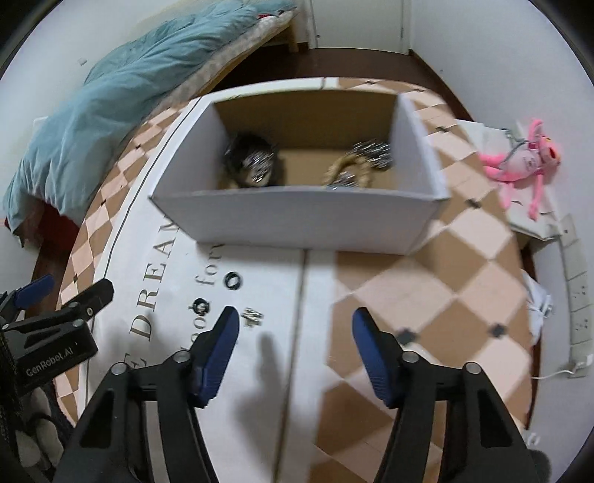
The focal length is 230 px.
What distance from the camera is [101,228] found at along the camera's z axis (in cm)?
22.3

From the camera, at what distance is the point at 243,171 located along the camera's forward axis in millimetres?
211

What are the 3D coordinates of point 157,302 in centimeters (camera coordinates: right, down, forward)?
(-11.9, 4.3, 16.9)

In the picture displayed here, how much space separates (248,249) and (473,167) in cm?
25.0

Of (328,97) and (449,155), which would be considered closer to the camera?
(328,97)

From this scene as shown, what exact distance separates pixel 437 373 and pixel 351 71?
5.520 feet

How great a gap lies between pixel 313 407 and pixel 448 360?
0.320 feet

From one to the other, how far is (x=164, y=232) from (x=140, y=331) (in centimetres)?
9.9

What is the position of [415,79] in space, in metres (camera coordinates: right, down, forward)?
(0.821, -1.177, 1.058)

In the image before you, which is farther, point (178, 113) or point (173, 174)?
point (178, 113)

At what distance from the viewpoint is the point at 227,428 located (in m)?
0.121

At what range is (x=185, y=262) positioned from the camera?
181mm

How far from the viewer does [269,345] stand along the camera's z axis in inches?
5.70

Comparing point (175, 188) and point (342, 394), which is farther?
point (175, 188)

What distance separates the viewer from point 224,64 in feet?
1.775

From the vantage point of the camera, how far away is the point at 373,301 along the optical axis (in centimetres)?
14.8

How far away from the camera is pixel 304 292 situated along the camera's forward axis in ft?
0.517

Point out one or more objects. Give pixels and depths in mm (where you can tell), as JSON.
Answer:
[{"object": "white cardboard box", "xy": [297, 219], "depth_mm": 132}, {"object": "white bag", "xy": [538, 304]}, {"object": "beaded necklace", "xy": [349, 171]}, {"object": "silver chain", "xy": [373, 151]}, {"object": "dark bracelet", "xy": [256, 164]}, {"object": "pink plush toy", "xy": [520, 159]}]
